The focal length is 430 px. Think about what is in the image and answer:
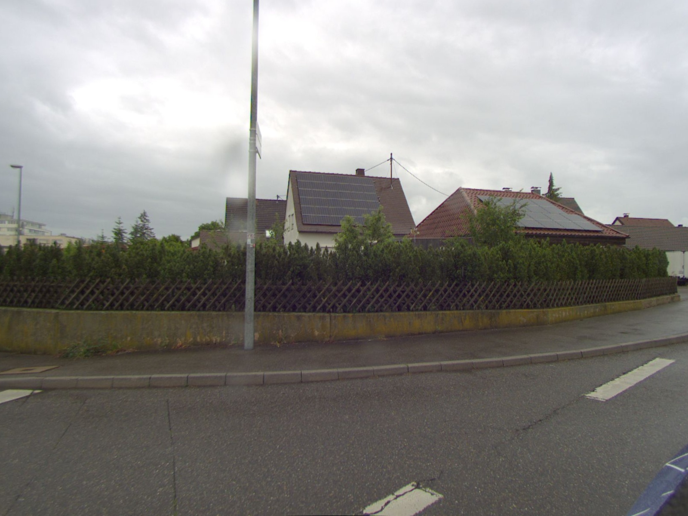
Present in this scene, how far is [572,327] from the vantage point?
8968mm

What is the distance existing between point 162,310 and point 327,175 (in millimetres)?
27296

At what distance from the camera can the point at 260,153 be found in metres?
7.60

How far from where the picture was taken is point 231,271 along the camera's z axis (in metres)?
8.15

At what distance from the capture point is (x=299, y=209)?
102 ft

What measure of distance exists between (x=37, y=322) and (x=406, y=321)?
6869mm

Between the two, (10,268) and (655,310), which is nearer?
(10,268)

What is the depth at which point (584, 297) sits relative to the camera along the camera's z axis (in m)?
10.3

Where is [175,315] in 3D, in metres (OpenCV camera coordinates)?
(-3.07, 1.00, 7.71)

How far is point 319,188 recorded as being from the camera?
32835 mm

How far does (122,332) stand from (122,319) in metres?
0.23

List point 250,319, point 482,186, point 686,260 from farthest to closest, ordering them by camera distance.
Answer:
point 686,260 → point 482,186 → point 250,319

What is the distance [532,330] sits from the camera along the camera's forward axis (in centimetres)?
862

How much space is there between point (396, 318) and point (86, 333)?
224 inches

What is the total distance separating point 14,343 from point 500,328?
943 centimetres

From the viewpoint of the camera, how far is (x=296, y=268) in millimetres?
8093

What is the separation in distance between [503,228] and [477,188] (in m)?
8.96

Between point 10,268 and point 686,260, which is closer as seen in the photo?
point 10,268

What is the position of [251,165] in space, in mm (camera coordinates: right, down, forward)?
(-1589, -1535, 7323)

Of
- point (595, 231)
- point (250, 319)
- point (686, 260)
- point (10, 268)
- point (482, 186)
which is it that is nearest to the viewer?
point (250, 319)

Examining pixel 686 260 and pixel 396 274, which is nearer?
pixel 396 274

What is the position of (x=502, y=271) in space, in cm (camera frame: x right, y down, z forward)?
(337, 28, 916)

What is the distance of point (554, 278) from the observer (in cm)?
1028
